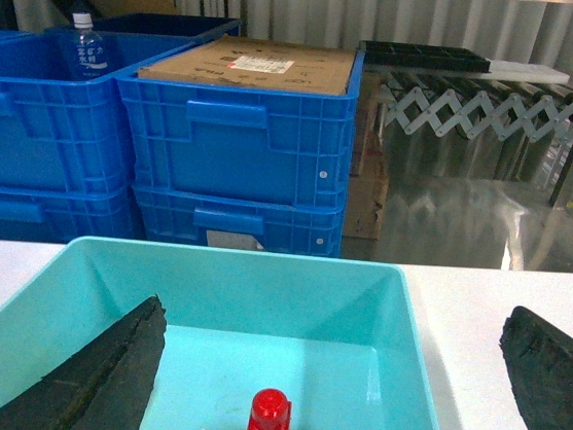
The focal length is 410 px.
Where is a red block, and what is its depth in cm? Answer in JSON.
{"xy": [269, 427], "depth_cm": 29.8}
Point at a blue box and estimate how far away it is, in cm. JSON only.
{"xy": [372, 324], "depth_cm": 41.1}
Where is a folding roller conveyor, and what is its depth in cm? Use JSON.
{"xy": [464, 113], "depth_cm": 142.0}
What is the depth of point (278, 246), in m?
0.625
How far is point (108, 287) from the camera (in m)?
0.420
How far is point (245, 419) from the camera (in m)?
0.351
